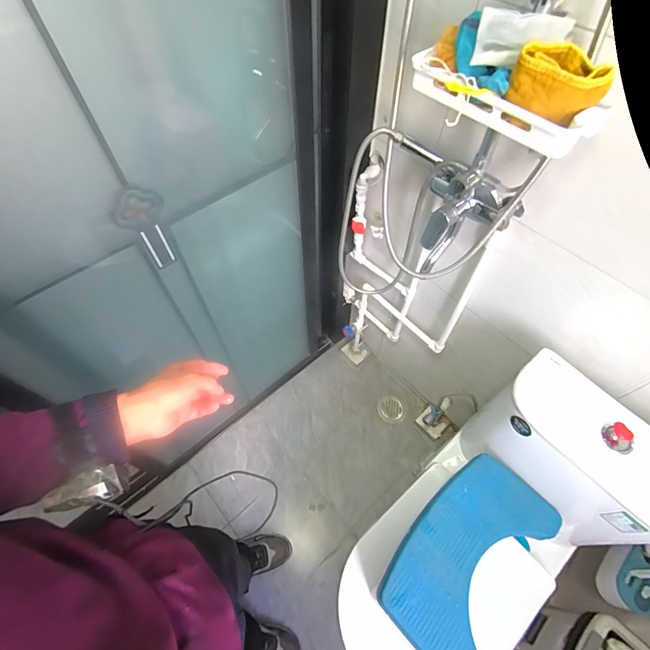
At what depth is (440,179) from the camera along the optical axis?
754 millimetres

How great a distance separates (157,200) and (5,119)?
140.9 cm

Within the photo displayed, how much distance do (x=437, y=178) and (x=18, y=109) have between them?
5.799ft

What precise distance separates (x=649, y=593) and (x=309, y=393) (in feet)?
3.615

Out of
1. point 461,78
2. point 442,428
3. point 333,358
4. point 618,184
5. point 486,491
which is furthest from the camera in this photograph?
point 333,358

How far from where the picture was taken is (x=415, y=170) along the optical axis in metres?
0.856

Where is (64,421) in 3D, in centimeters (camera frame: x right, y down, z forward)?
(-27.7, 10.3, 38.2)

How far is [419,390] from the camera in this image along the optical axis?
151.6 cm

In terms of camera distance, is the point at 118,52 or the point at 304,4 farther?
the point at 118,52

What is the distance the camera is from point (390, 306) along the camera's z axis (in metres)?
1.229

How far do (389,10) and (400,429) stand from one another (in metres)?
1.295

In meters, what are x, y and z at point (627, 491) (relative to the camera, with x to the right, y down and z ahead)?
(0.546, 0.301, 0.650)

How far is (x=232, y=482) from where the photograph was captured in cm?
137.8

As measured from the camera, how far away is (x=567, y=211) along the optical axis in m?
0.669

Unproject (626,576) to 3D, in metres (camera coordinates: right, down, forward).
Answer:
(0.732, 0.612, 0.874)

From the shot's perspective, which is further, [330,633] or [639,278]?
[330,633]

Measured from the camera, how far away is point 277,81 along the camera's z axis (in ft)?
3.221

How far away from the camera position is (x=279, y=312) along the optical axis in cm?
129.3

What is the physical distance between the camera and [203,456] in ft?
4.619

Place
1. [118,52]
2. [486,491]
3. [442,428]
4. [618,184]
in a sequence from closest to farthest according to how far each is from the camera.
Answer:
[618,184]
[486,491]
[118,52]
[442,428]

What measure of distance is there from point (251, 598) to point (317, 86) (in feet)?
4.791

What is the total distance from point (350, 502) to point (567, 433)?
85.2 centimetres

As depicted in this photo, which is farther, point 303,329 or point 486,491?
point 303,329
